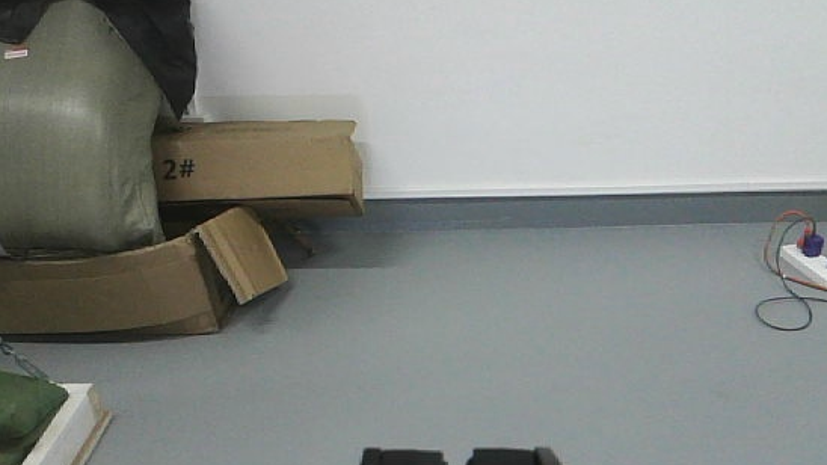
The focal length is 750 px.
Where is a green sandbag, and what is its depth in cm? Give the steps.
Pixel: (67, 110)
Edge pixels: (69, 0), (69, 251)
Size in pixels = 251 - 0 = 251 px
True size ≈ 57.0 cm
Distance from the camera = focal length × true size / size in pixels = 750 × 57.0 / 251 = 170.3 cm
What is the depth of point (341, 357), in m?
1.73
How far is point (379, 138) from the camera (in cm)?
214.6
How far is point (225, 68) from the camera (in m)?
2.04
